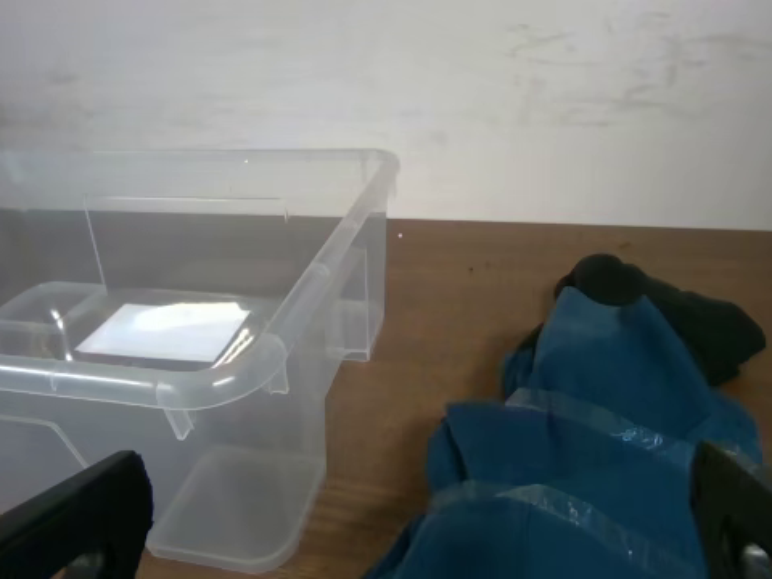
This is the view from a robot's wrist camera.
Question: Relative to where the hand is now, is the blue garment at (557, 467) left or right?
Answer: right

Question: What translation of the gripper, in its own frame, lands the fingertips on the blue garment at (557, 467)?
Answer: right: 6.8 cm, then down: 9.1 cm, then forward: 9.9 cm

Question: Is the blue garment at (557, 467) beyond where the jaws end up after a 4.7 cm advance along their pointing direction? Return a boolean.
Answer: true

